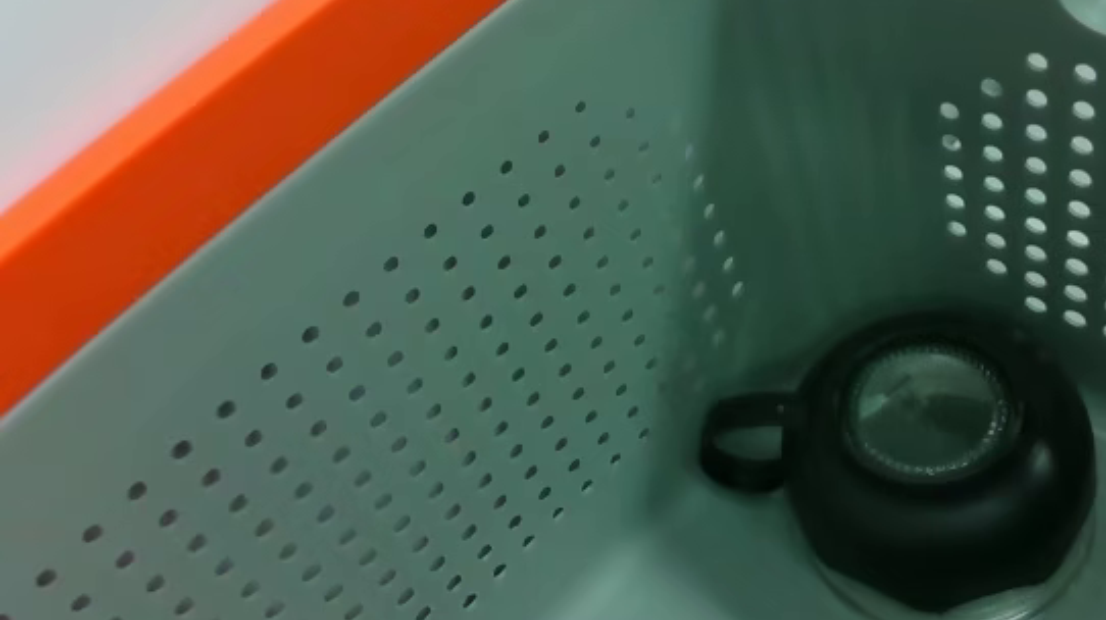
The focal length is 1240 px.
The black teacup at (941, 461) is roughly 77 mm across.
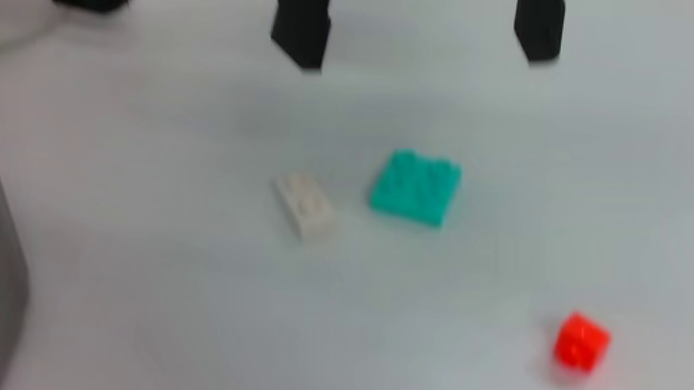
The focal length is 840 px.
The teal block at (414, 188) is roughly 33 mm across.
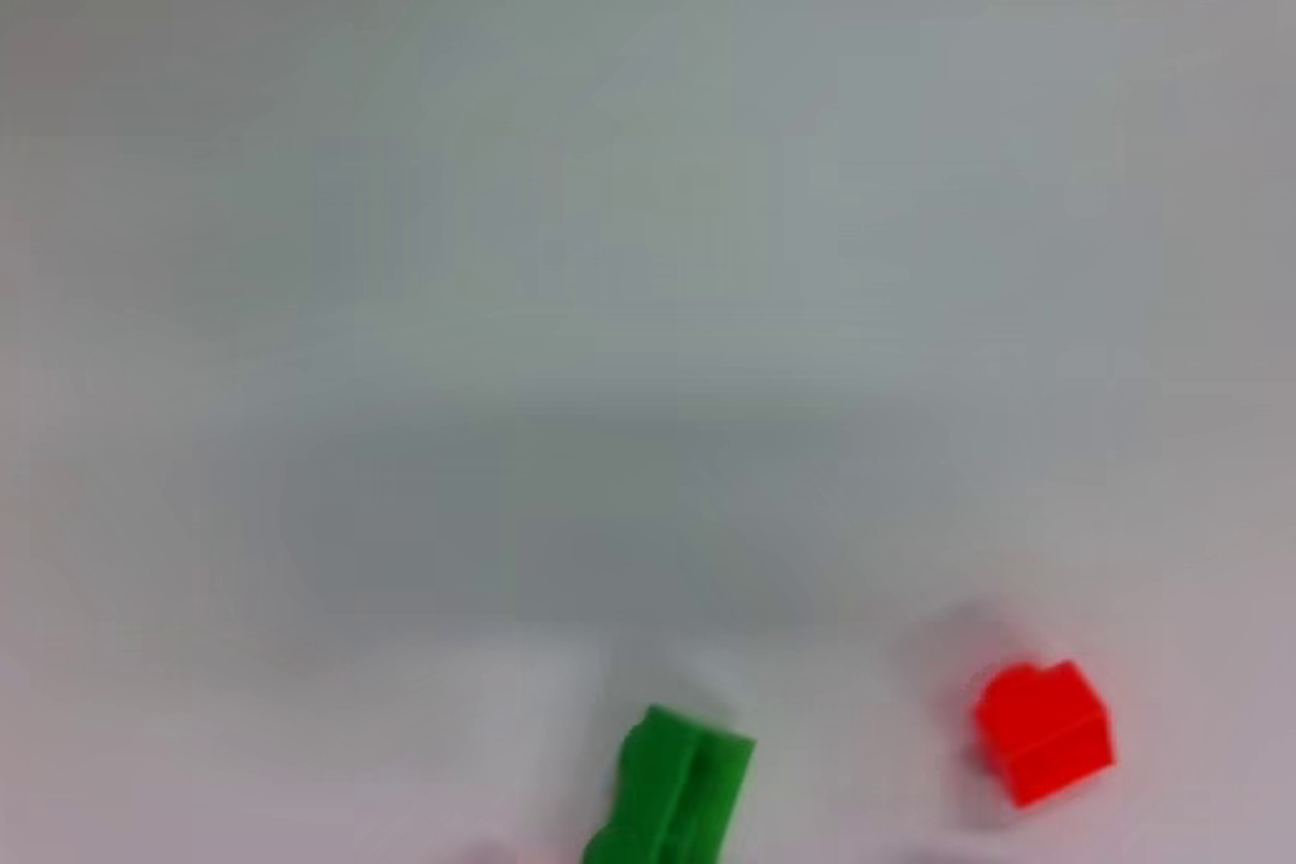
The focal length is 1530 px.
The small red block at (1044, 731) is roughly 18 mm across.
